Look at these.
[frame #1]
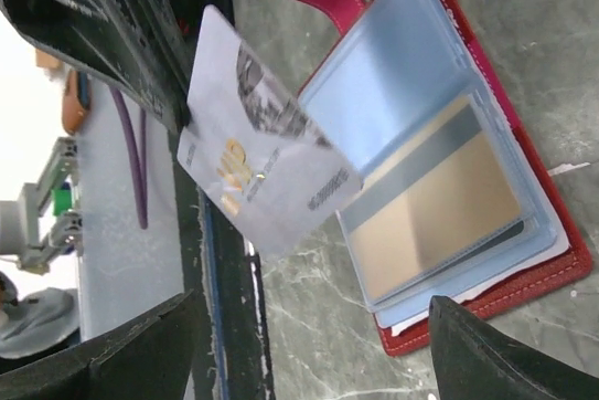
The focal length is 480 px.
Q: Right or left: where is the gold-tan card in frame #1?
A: right
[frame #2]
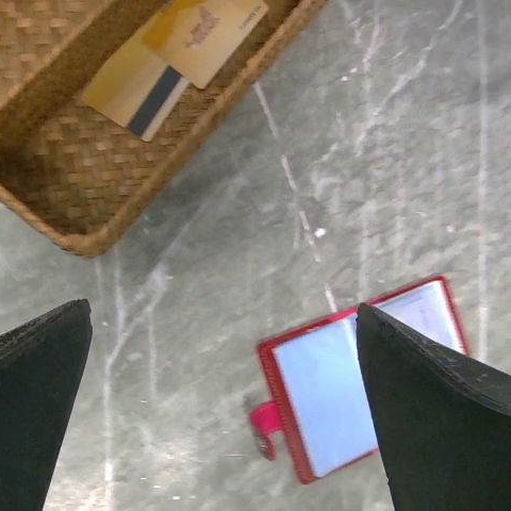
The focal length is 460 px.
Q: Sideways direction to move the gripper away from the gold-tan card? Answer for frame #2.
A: right
